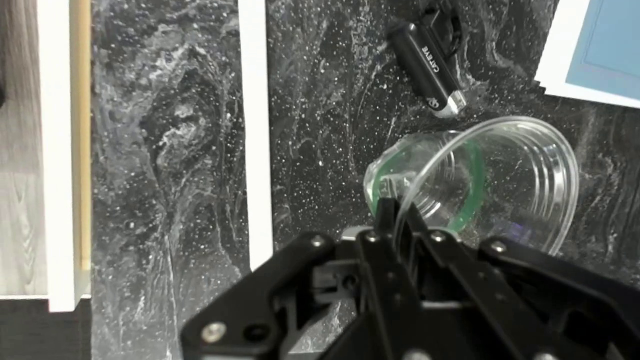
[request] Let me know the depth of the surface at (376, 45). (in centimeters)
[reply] 29.3 centimetres
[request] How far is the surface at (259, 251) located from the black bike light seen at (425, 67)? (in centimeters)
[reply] 20.1 centimetres
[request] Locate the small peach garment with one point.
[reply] not found
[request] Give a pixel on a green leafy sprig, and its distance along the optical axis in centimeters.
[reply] can't see any green leafy sprig
